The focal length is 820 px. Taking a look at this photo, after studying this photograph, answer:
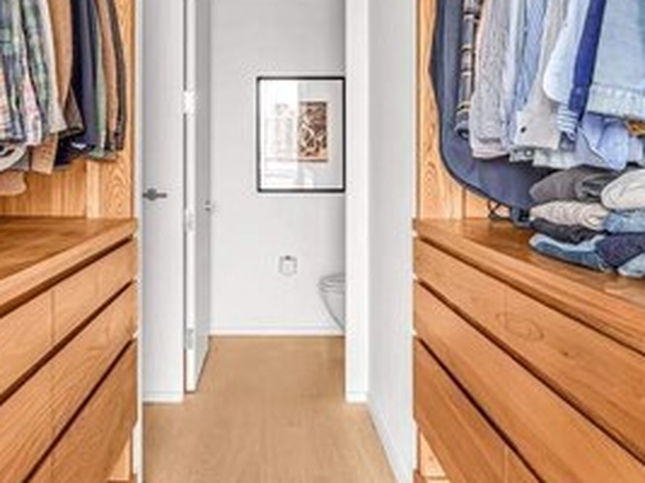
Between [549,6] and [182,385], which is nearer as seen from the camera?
[549,6]

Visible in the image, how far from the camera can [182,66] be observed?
3354mm

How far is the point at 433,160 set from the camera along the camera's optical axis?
234cm

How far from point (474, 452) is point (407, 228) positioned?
94 cm

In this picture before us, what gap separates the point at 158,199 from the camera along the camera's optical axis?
338 cm

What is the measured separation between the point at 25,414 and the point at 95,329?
0.53m

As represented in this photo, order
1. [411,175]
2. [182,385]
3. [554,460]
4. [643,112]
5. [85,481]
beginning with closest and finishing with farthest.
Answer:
1. [643,112]
2. [554,460]
3. [85,481]
4. [411,175]
5. [182,385]

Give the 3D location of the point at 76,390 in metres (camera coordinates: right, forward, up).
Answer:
(-0.48, 1.60, -0.29)

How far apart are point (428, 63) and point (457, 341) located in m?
0.83

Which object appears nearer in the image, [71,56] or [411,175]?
[71,56]

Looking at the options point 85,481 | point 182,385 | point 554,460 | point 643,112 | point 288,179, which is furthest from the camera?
point 288,179

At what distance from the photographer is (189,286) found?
353cm

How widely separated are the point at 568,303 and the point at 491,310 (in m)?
0.40

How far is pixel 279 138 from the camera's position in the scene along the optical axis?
4.62 meters

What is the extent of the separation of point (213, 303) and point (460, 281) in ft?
9.79

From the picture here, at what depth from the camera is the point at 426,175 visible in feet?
7.73

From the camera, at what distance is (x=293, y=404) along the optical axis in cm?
344

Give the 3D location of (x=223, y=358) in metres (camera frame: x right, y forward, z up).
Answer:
(-0.50, 4.14, -0.58)

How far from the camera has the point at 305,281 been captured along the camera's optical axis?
4686 millimetres

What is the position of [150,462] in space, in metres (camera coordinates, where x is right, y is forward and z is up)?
(-0.58, 2.80, -0.74)

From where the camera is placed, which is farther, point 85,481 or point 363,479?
point 363,479

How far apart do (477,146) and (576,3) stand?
630mm

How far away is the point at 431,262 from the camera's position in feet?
7.05
